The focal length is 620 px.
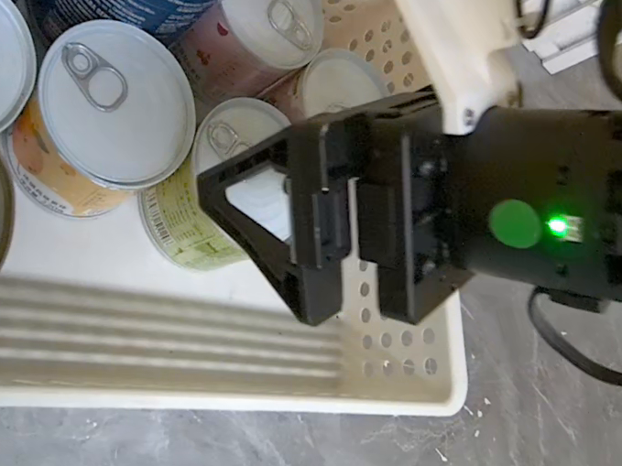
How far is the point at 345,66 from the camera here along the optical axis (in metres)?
0.37

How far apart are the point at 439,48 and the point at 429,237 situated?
60 mm

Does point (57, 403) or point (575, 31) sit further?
point (575, 31)

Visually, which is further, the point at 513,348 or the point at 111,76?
the point at 513,348

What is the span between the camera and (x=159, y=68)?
0.28m

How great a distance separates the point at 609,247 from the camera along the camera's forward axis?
0.19 m

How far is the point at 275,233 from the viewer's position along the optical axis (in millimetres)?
258

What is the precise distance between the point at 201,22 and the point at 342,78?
0.09m

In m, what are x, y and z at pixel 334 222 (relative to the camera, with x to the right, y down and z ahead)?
(0.007, -0.004, 0.209)

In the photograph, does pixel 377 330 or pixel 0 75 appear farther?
pixel 377 330

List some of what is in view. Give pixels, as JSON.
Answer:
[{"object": "shallow white perforated plastic basket", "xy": [19, 386]}]

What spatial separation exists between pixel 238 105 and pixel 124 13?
0.242ft

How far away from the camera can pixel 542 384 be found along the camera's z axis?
1.775 ft

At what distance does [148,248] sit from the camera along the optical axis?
329mm

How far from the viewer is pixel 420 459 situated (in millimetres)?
434

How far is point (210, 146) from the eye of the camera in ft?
0.97

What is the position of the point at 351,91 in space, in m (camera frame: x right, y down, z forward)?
(0.023, -0.082, 0.371)

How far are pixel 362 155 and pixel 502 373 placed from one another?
13.88 inches
